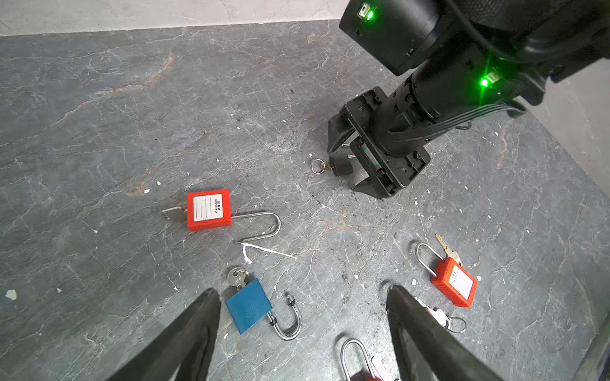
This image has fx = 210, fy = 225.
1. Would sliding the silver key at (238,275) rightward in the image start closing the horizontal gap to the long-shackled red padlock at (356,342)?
Yes.
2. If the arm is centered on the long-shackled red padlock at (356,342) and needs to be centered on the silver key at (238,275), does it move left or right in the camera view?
Left.
